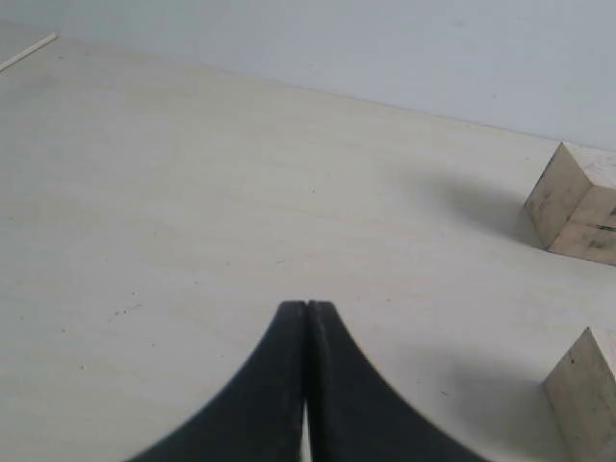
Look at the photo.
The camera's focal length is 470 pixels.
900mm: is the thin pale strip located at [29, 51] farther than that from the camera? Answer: No
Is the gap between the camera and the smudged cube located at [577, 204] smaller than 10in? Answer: No
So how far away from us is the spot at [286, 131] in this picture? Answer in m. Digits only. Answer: 0.554
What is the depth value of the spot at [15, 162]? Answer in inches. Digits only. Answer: 16.8
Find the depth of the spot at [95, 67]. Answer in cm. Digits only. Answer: 60.7
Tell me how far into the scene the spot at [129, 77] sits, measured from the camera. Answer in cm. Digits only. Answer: 60.0
